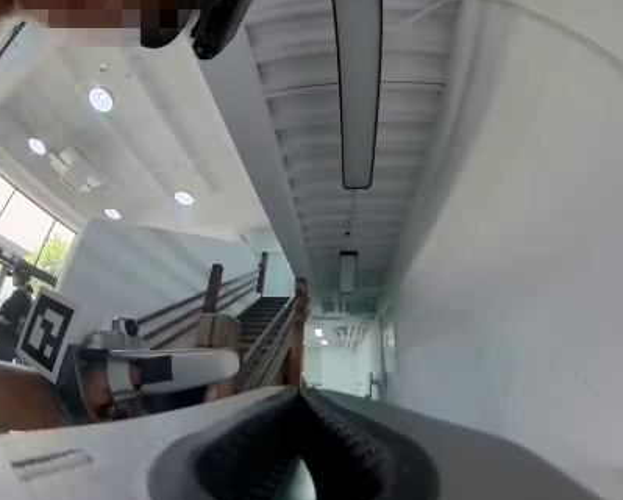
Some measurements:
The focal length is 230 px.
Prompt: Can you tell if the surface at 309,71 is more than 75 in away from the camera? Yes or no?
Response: No.

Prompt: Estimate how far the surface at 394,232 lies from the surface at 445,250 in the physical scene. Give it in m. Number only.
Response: 1.35

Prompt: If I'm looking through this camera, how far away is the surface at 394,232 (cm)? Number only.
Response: 289

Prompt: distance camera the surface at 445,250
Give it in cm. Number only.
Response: 156

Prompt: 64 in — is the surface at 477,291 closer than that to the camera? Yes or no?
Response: Yes.

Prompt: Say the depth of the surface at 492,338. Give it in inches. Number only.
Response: 37

